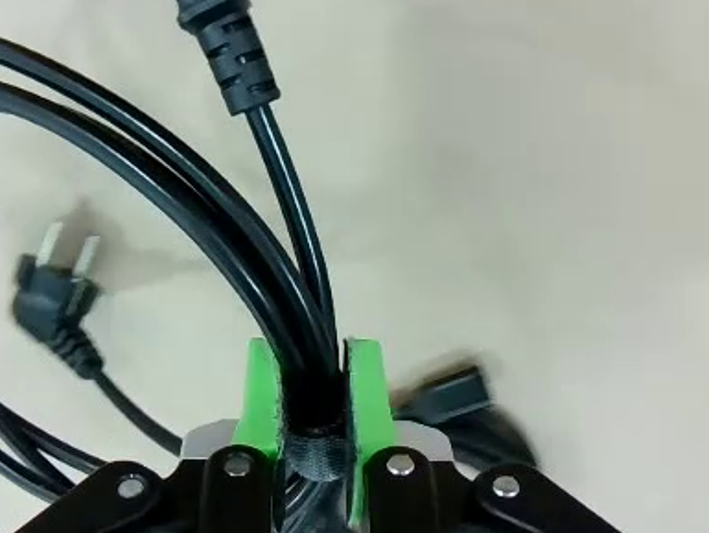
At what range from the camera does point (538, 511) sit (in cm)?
9.8

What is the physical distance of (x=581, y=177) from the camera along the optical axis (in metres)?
0.255

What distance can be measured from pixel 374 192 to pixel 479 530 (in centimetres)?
17.3

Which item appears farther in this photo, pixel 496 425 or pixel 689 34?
pixel 496 425

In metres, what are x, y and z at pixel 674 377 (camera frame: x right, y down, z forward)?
(0.153, 0.054, 0.292)

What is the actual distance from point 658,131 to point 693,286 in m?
0.074

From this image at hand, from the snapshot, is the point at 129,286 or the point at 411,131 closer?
the point at 411,131

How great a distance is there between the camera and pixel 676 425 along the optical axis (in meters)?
0.303

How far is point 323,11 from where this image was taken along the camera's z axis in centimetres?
23.0

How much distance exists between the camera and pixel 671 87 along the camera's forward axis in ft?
0.786

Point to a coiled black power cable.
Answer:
(35, 109)

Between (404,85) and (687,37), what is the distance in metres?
0.117

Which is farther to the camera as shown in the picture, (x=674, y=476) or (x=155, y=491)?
(x=674, y=476)

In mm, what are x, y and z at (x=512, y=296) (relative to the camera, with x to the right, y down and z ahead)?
(66, 13, 275)

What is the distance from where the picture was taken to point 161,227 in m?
0.264

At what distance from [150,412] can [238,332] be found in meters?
0.064

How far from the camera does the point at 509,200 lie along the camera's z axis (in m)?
0.258

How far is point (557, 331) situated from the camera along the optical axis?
0.282m
